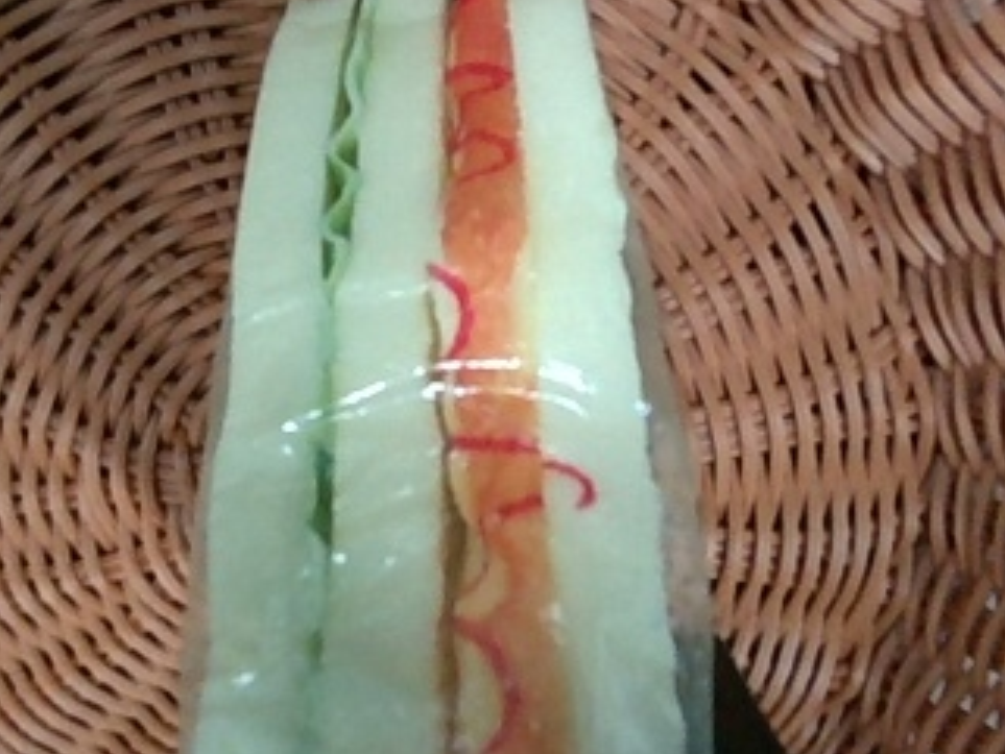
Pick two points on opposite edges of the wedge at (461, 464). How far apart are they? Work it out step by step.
Physical span: about 5.6 cm
Edge pixels: (211, 464), (687, 464)
Span in the image = 687 - 211 = 476 px
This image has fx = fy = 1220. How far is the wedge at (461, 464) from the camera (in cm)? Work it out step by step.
Distance from the camera = focal length * physical span / span in the image = 1220 * 5.6 / 476 = 14.4 cm
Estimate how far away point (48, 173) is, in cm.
20.7
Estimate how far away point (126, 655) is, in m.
0.23
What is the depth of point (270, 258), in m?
0.16
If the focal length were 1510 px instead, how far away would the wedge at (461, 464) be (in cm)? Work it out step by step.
Distance from the camera = focal length * physical span / span in the image = 1510 * 5.6 / 476 = 17.8 cm
